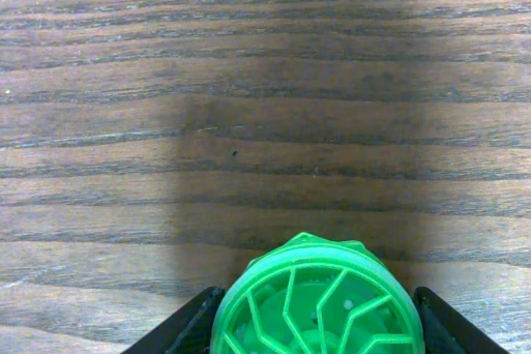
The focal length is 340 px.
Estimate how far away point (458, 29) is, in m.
0.095
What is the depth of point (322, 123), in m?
0.098
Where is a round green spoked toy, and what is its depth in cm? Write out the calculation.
Position in the image: (317, 315)
Edges: (222, 302), (412, 302)
Span in the image = 412 - 222 = 190 px
Physical span ≈ 4.5 cm
Distance from the camera = focal length · physical span / span in the image = 340 · 4.5 / 190 = 8.1 cm
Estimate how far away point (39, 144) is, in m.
0.101
